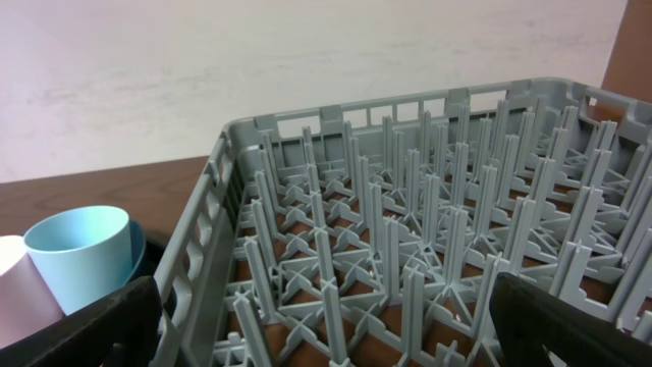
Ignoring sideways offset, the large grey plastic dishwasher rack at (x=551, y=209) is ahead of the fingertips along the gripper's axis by 9.6 in.
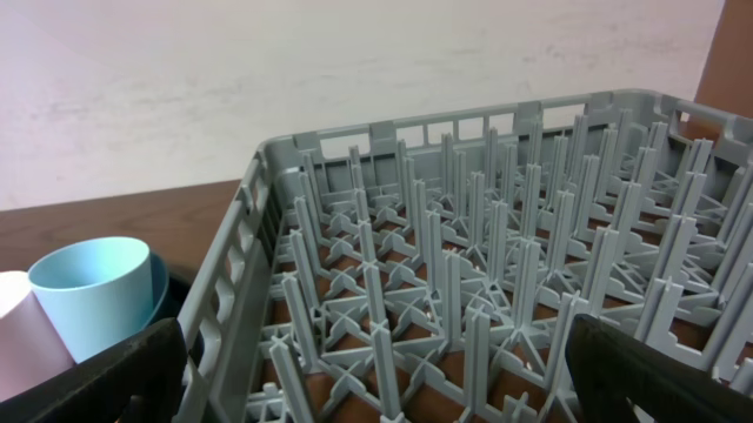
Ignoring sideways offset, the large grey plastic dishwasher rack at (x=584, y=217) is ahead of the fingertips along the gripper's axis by 10.9 in.
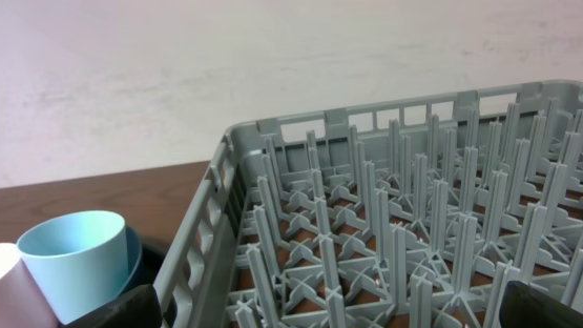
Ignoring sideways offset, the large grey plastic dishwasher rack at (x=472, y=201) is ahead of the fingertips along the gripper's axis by 10.3 in.
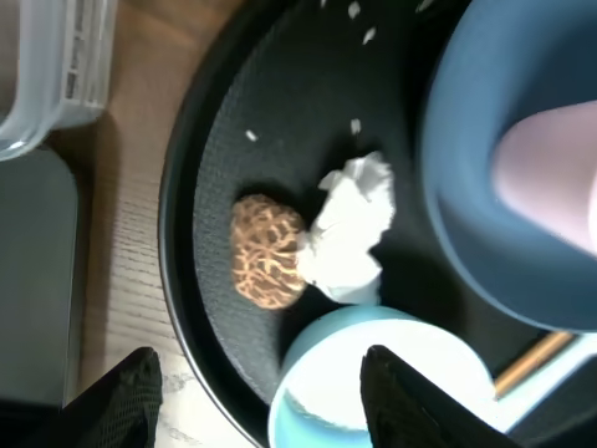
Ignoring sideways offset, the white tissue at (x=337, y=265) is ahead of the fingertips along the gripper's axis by 3.9 in.
